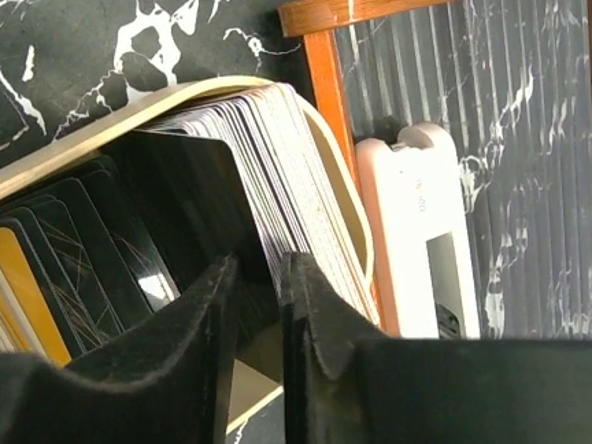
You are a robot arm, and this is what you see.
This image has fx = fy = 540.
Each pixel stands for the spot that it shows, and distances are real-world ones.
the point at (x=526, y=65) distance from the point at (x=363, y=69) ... 9.8 cm.
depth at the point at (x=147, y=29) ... 17.8 cm.
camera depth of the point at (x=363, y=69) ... 22.1 cm.
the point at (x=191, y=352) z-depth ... 7.9 cm.
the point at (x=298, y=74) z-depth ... 20.9 cm.
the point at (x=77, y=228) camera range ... 16.9 cm.
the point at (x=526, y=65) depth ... 26.5 cm.
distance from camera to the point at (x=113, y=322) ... 17.9 cm.
